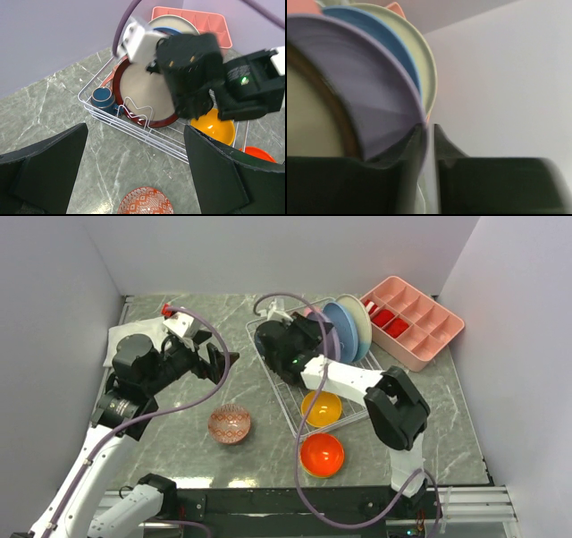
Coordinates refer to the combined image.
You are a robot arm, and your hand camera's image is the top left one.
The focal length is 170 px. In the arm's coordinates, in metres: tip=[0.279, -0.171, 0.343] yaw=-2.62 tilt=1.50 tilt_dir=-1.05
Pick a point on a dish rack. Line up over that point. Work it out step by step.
Dish rack: pixel (152, 138)
Spot straight below the gripper: (132, 191)
Error right in the picture ≈ 0.049 m
Error up in the picture ≈ 0.150 m
Picture right, in the arm's axes = (cos(yaw), sin(yaw)) = (cos(-2.62), sin(-2.62)) = (-0.867, -0.498)
Picture up, in the arm's axes = (-sin(yaw), cos(yaw)) = (0.498, -0.867)
Move = error right · picture right + error up · picture up = 0.049 · (-0.867, -0.498) + 0.150 · (0.498, -0.867) = (0.032, -0.154) m
New position = tip + move = (0.279, -0.171) + (0.032, -0.154) = (0.311, -0.325) m
Distance to move = √(0.032² + (-0.154)²) = 0.157 m
Already lined up (within 0.02 m)? 0.157 ≥ 0.02, so no
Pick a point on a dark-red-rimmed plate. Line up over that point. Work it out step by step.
Dark-red-rimmed plate: pixel (142, 96)
Spot straight below the gripper: (132, 191)
Error right in the picture ≈ 0.017 m
Error up in the picture ≈ 0.234 m
Picture right, in the arm's axes = (cos(yaw), sin(yaw)) = (cos(-2.62), sin(-2.62)) = (-0.867, -0.498)
Picture up, in the arm's axes = (-sin(yaw), cos(yaw)) = (0.498, -0.867)
Move = error right · picture right + error up · picture up = 0.017 · (-0.867, -0.498) + 0.234 · (0.498, -0.867) = (0.102, -0.211) m
New position = tip + move = (0.279, -0.171) + (0.102, -0.211) = (0.381, -0.382) m
Distance to move = √(0.102² + (-0.211)²) = 0.234 m
Already lined up (within 0.02 m)? 0.234 ≥ 0.02, so no
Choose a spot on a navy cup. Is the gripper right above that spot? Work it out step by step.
Navy cup: pixel (103, 97)
Spot straight below the gripper: (132, 191)
Error right in the picture ≈ -0.082 m
Error up in the picture ≈ 0.206 m
Picture right, in the arm's axes = (cos(yaw), sin(yaw)) = (cos(-2.62), sin(-2.62)) = (-0.867, -0.498)
Picture up, in the arm's axes = (-sin(yaw), cos(yaw)) = (0.498, -0.867)
Move = error right · picture right + error up · picture up = -0.082 · (-0.867, -0.498) + 0.206 · (0.498, -0.867) = (0.174, -0.138) m
New position = tip + move = (0.279, -0.171) + (0.174, -0.138) = (0.453, -0.309) m
Distance to move = √(0.174² + (-0.138)²) = 0.222 m
Lined up (within 0.02 m)? 0.222 ≥ 0.02, so no
